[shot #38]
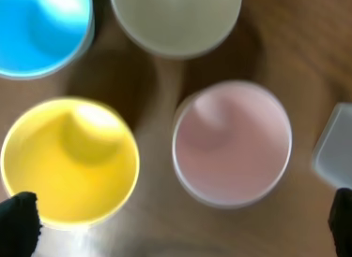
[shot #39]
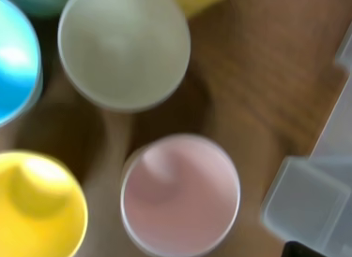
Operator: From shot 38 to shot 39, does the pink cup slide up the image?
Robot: no
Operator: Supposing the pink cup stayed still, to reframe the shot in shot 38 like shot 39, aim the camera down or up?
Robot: up
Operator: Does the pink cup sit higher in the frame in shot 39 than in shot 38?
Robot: no
